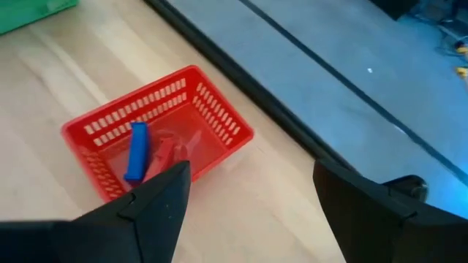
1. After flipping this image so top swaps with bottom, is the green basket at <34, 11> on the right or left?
left
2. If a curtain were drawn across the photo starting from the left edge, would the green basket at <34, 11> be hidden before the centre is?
yes
